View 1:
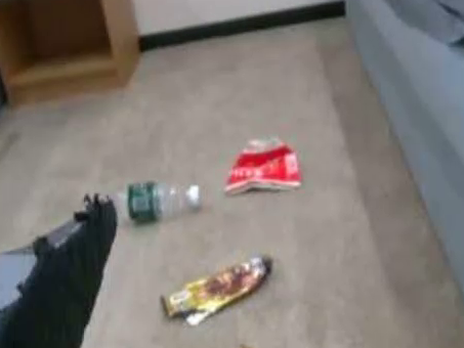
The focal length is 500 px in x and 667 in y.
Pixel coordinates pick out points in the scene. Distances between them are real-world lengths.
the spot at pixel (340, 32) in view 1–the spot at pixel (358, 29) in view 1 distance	0.36 meters
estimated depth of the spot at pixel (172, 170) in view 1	1.26 meters
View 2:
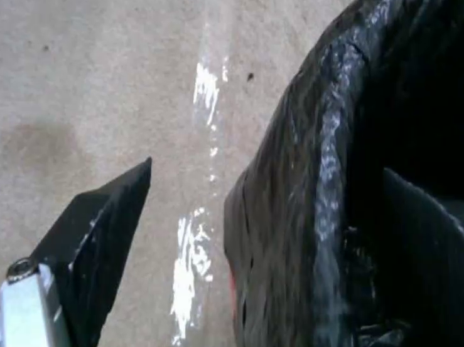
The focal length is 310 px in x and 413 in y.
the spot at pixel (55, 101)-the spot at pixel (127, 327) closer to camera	The spot at pixel (127, 327)
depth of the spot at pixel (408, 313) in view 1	0.76 meters
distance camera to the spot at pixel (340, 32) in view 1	1.85 meters
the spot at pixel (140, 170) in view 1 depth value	1.29 meters
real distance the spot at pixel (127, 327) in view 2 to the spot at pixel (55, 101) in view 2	0.23 meters
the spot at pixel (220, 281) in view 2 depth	0.36 meters
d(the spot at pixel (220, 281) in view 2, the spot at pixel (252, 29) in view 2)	0.29 meters
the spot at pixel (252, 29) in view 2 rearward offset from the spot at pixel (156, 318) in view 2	0.14 meters
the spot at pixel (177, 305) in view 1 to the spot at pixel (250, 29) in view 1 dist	1.33 meters
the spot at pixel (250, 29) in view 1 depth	2.03 meters
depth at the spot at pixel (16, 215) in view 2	0.35 meters
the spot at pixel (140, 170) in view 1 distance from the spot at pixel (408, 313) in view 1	0.75 meters
